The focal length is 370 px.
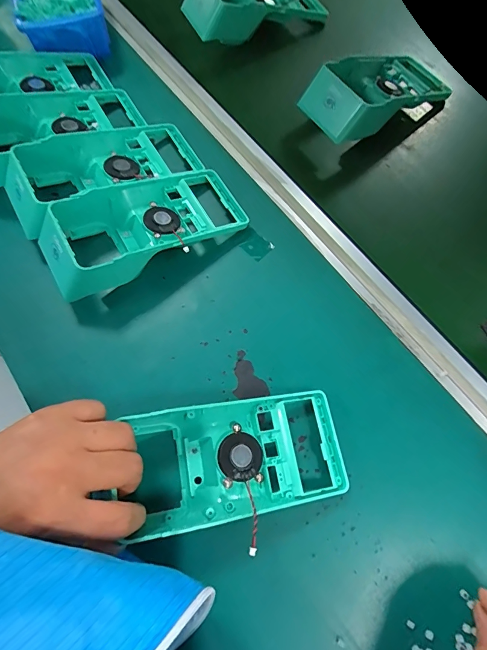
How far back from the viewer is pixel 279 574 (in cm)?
27.3

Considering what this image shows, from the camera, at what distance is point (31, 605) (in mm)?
166

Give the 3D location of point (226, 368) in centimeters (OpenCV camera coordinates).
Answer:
(-1.5, 3.8, 32.8)

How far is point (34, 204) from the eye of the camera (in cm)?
32.5

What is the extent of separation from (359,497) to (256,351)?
0.145 meters

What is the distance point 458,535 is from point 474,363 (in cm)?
14.6

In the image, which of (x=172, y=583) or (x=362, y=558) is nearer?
(x=172, y=583)

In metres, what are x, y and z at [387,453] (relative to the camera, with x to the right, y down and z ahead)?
(0.120, 0.107, 0.308)

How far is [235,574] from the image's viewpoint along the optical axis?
26.8cm

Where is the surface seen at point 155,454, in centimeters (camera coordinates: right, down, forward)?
(-7.2, 10.6, 30.2)

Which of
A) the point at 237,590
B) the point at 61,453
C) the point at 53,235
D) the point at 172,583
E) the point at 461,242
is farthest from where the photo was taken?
the point at 461,242

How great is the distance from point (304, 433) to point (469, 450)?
0.451ft

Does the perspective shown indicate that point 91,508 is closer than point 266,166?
Yes

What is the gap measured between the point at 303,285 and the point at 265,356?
0.082m

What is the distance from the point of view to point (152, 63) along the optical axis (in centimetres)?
44.2

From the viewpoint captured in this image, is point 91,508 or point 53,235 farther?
point 53,235

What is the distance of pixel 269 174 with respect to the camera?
416 mm

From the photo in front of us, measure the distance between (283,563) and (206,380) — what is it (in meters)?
0.151

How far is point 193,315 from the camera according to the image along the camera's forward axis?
0.351 metres

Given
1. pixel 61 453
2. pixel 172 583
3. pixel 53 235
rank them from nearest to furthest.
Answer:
1. pixel 172 583
2. pixel 61 453
3. pixel 53 235

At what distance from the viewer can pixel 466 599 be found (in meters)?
0.266

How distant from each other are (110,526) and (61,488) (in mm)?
37

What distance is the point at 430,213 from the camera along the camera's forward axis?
41.9 cm
